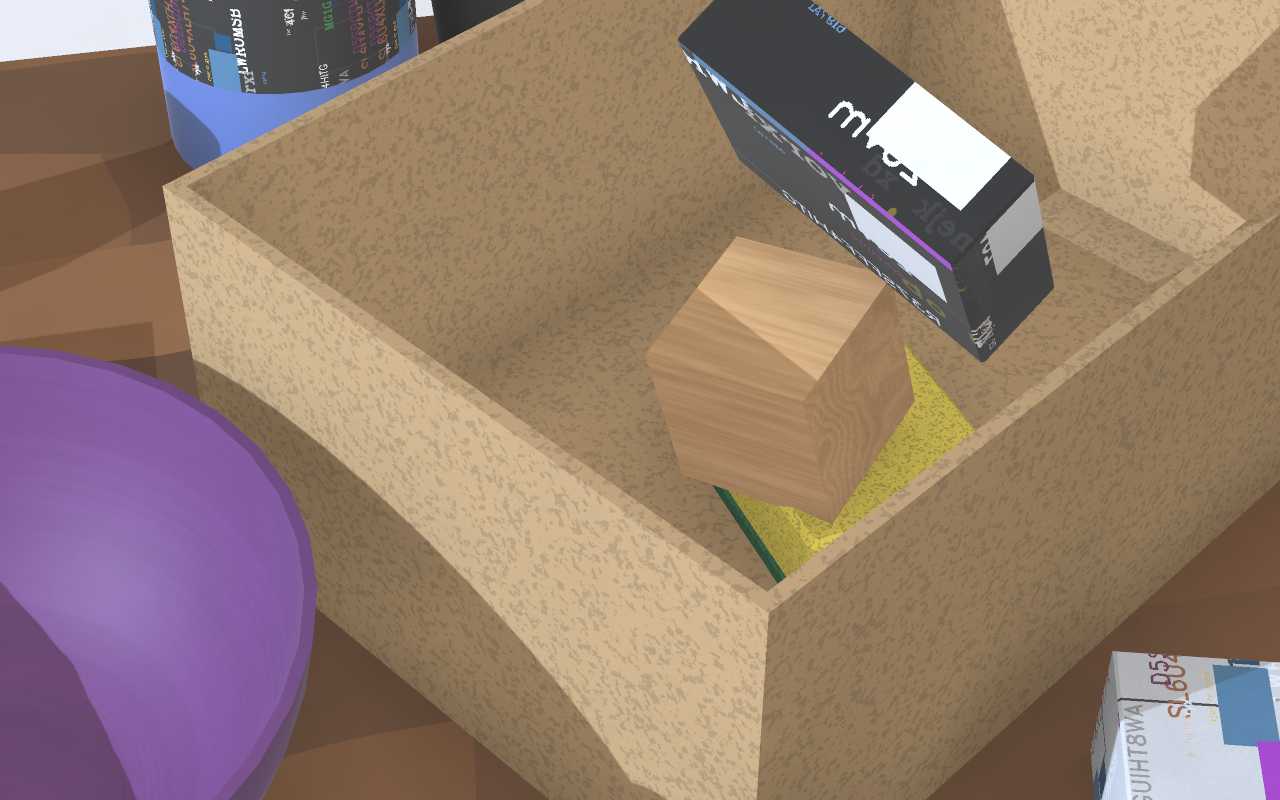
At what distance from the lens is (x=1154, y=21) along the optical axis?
0.665 m

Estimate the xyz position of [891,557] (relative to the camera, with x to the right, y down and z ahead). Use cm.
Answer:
(5.3, 3.3, 45.5)

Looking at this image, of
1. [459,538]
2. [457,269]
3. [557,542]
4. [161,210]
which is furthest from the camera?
[161,210]

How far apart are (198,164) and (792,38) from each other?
299 millimetres

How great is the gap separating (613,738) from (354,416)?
0.098 m

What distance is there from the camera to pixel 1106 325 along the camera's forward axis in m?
0.674

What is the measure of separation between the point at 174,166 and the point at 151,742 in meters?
0.260

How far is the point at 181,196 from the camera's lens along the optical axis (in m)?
0.526

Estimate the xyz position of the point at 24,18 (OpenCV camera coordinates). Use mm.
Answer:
(-331, -205, 1163)

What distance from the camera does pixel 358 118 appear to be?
56.2 centimetres

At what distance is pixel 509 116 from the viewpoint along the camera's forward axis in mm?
607

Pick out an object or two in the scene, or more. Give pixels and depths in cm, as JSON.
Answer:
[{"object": "cube", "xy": [783, 377], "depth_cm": 53.9}]

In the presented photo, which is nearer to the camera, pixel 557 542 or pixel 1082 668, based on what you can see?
pixel 557 542

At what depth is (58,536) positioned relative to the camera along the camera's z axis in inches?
22.27

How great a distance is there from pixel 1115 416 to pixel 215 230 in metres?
0.219

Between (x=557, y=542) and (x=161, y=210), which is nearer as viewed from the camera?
(x=557, y=542)

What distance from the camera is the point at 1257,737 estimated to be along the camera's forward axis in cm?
50.6

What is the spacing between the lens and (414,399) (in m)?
0.489
